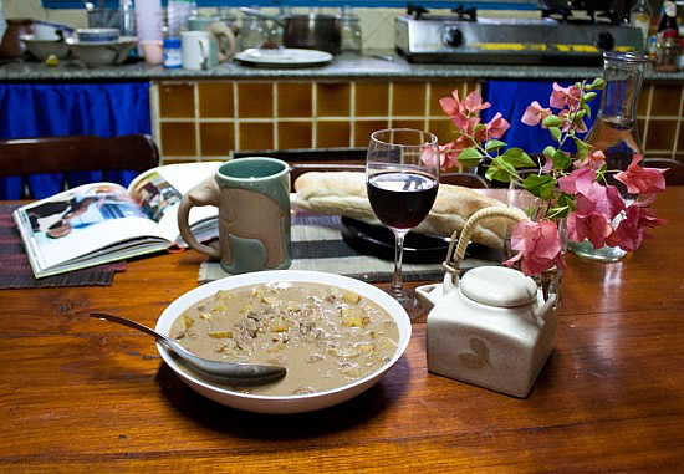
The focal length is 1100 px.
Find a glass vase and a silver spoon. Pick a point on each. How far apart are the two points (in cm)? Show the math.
Glass vase: at (616, 133), depth ≈ 125.6 cm
Silver spoon: at (205, 365), depth ≈ 99.7 cm
Gap in the image plane ≈ 49.5 cm
Depth gap = 125.6 − 99.7 = 25.9 cm
Straight-line distance = √(gap in the image plane² + depth gap²) = √(49.5² + 25.9²) = 55.9 cm
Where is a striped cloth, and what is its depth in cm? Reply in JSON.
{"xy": [351, 255], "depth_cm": 131.2}
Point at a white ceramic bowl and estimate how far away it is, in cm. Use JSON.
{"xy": [281, 399], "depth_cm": 95.5}
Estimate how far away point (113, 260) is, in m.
1.28
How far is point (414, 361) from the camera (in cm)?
107.6
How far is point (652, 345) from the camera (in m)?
1.11
